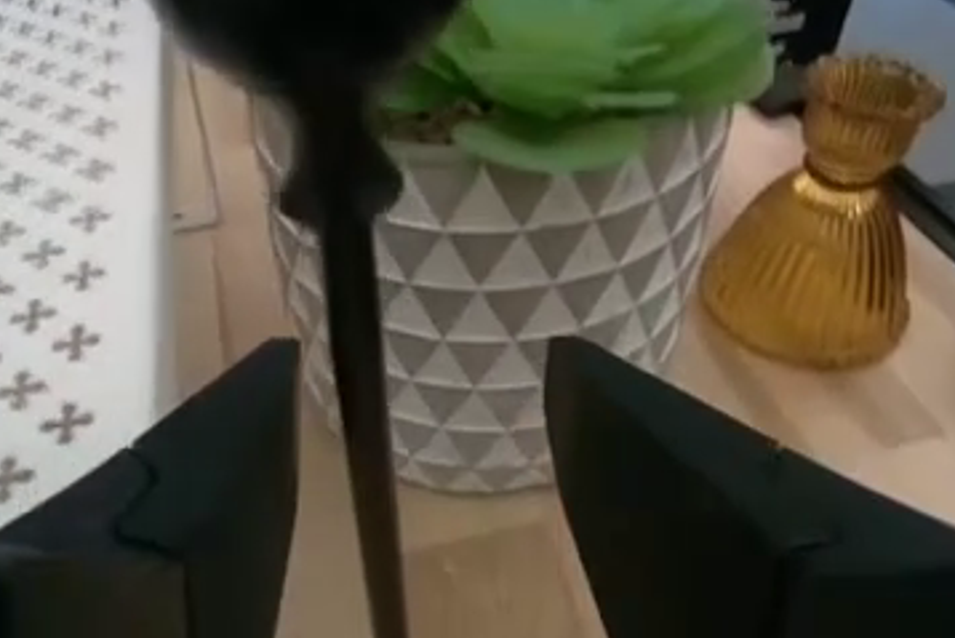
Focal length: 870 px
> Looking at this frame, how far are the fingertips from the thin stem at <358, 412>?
0.018 m
